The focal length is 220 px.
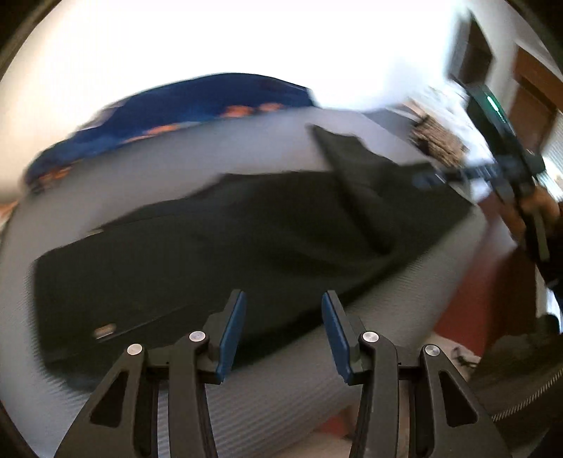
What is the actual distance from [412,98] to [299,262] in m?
1.143

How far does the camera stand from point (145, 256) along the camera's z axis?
206mm

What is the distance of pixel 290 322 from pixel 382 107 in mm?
1025

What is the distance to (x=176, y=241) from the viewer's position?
226 millimetres

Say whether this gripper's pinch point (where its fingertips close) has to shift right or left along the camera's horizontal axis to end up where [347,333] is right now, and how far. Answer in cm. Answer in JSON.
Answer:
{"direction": "right", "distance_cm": 2.6}

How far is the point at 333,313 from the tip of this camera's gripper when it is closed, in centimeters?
4.5

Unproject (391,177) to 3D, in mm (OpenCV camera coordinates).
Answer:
(216, -119, 379)

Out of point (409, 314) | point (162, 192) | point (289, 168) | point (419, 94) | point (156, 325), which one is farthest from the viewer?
point (419, 94)

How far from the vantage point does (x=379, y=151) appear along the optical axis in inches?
18.54

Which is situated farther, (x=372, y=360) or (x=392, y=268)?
(x=392, y=268)

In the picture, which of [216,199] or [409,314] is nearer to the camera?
[409,314]

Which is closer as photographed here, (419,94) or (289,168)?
(289,168)

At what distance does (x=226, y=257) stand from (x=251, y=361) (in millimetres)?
110

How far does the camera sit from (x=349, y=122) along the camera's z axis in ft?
1.896

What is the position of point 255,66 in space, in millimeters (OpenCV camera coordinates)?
(-72, -479, 469)

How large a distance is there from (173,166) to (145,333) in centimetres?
28.0

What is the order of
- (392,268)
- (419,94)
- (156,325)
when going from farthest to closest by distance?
(419,94), (392,268), (156,325)

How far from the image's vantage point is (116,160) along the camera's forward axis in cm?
33.4

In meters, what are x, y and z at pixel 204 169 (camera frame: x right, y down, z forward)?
(-0.128, -0.112, 0.331)

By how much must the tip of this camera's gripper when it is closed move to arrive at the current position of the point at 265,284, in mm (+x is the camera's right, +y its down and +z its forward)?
(-16, 12, 83)

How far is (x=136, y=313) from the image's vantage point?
0.547 feet

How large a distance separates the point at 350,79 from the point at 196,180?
28.26 inches

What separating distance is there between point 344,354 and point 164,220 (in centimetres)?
24.4

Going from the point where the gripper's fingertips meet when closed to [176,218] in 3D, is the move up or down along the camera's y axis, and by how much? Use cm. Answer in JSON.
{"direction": "up", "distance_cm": 5.7}

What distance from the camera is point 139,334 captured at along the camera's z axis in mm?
155

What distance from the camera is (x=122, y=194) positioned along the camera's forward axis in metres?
0.276

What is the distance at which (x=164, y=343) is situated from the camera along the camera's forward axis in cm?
15.6
